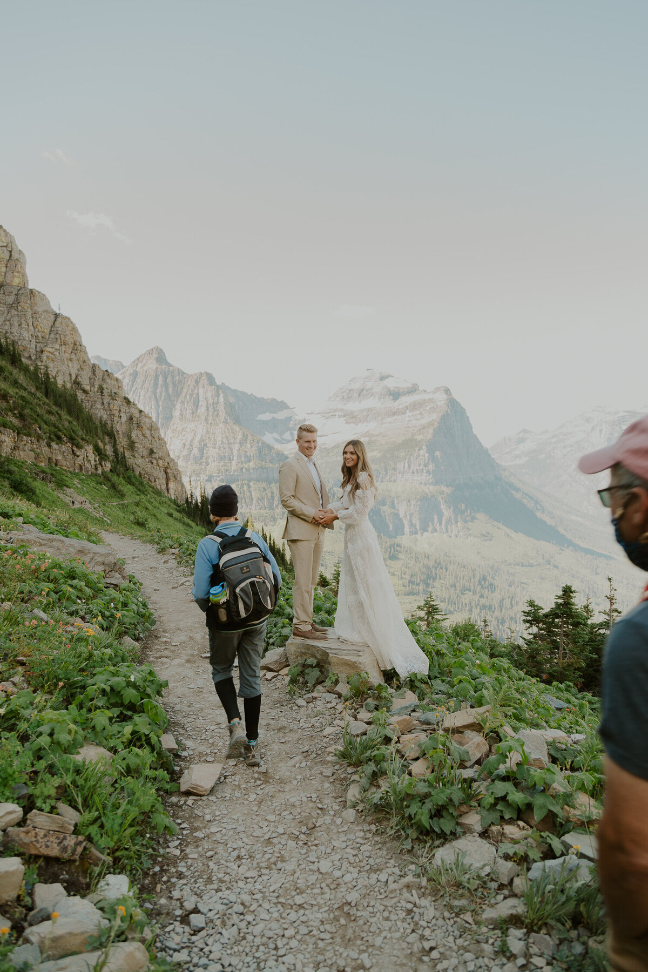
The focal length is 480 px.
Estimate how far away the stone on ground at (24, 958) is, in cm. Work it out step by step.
Opposite edges: (8, 960), (40, 952)
Real size ~ 17.0 cm
Size in pixels = sqrt((40 - 8)**2 + (960 - 952)**2) = 33 px
Depth = focal length * real size / size in pixels = 480 * 17.0 / 33 = 247.3 cm
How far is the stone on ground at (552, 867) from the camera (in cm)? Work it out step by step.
Opposite edges: (527, 874), (578, 863)
Real size ~ 34.9 cm
Size in pixels = sqrt((578 - 527)**2 + (874 - 863)**2) = 52 px
Depth = focal length * real size / size in pixels = 480 * 34.9 / 52 = 322.2 cm
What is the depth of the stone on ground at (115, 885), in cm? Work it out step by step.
Opposite edges: (97, 886), (130, 886)
Real size ~ 21.4 cm
Size in pixels = 130 - 97 = 33 px
Depth = focal length * real size / size in pixels = 480 * 21.4 / 33 = 311.3 cm
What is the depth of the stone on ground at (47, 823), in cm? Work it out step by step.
Opposite edges: (26, 817), (74, 826)
Real size ~ 32.7 cm
Size in pixels = sqrt((74 - 26)**2 + (826 - 817)**2) = 49 px
Depth = focal length * real size / size in pixels = 480 * 32.7 / 49 = 320.3 cm
